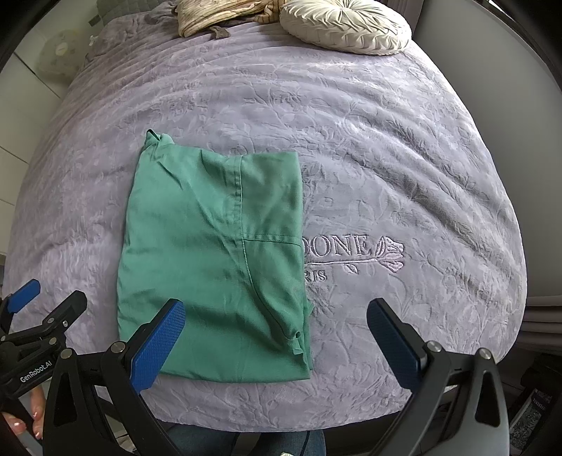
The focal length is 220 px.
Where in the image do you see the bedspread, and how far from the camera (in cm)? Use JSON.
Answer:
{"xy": [386, 140], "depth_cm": 29.2}

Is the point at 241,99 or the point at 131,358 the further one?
the point at 241,99

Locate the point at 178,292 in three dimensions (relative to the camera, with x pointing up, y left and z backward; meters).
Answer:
(-0.062, 0.113, -0.224)

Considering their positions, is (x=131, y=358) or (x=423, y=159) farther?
(x=423, y=159)

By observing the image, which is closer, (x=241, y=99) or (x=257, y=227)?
(x=257, y=227)

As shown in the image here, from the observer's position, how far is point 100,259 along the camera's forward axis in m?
0.286

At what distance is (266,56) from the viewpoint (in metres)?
0.350

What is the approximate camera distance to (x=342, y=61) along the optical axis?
0.337 meters

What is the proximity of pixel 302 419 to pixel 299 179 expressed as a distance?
0.985 ft

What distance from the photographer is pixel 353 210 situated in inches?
10.82

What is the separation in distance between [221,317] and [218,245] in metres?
0.081

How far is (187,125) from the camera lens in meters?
0.327

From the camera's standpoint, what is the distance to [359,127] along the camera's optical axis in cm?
30.0

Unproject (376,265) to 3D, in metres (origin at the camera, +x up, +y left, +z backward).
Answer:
(-0.035, -0.126, -0.250)

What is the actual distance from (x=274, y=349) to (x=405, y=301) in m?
0.171

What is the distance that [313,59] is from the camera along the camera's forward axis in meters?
0.340

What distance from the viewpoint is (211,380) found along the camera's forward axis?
0.192m

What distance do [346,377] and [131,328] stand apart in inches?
10.72
